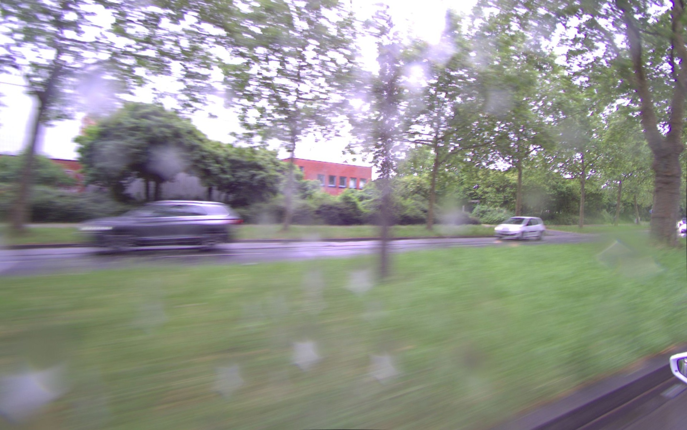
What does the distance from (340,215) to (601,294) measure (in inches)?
887

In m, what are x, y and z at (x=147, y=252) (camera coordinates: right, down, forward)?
(-6.10, 1.02, 10.83)

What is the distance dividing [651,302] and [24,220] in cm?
1833

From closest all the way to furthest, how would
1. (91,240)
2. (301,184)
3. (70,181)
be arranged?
(91,240), (70,181), (301,184)

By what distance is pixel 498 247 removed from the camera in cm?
959

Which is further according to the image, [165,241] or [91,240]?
[91,240]

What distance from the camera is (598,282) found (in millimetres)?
5641

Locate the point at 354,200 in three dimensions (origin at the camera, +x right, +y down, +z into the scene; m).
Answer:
(0.66, -1.31, 28.60)

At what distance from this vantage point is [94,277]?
6.33 meters

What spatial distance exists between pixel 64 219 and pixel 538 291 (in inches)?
895

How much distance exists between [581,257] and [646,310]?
3.26 metres

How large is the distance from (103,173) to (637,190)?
243 ft

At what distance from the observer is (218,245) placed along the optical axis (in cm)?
1198

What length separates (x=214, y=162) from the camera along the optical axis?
24.1 metres

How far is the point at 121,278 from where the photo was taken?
6.08 metres

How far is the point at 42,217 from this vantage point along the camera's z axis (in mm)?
18501

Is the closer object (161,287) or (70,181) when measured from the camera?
(161,287)

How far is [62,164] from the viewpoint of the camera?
2488cm

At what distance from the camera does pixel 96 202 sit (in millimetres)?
20499

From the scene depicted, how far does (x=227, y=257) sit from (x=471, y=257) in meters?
7.16

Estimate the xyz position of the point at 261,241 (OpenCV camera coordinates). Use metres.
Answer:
(-3.78, 1.00, 15.67)

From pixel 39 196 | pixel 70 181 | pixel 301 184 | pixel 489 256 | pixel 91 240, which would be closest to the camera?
pixel 489 256

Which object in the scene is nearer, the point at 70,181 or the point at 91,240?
the point at 91,240
